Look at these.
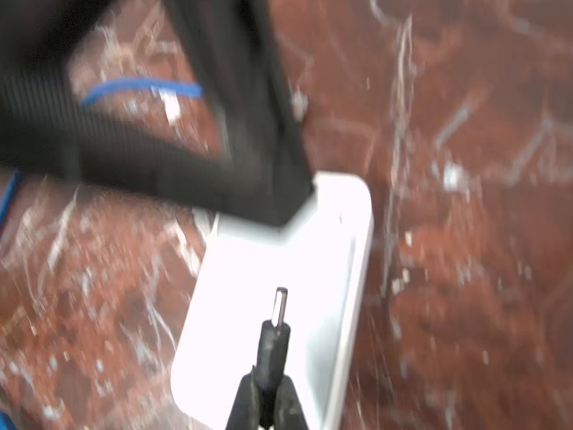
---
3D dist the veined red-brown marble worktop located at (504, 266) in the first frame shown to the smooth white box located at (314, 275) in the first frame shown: 3 inches.
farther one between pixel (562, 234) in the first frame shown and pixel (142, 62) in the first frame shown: Pixel (142, 62) in the first frame shown.
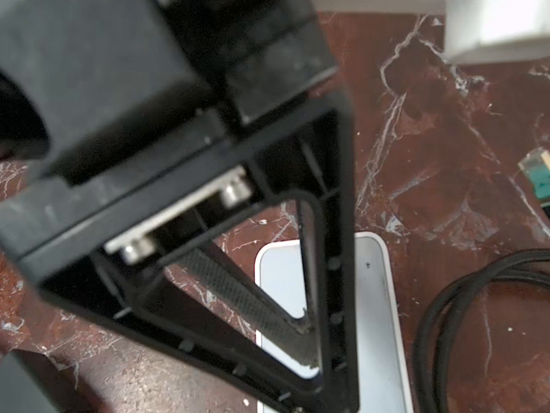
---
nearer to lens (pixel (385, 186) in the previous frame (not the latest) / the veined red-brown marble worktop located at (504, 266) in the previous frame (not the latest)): The veined red-brown marble worktop located at (504, 266) in the previous frame (not the latest).
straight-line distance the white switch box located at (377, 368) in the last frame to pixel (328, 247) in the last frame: 4 inches.
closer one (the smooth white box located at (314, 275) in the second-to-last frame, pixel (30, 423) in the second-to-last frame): The smooth white box located at (314, 275) in the second-to-last frame.
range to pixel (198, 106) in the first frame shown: 8 inches.
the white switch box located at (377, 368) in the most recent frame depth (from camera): 6 inches.
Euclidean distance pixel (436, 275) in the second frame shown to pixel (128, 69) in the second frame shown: 8 inches.
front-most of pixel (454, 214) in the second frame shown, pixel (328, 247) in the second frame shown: Pixel (328, 247) in the second frame shown.
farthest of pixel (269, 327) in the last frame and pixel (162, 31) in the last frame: Pixel (269, 327) in the last frame.
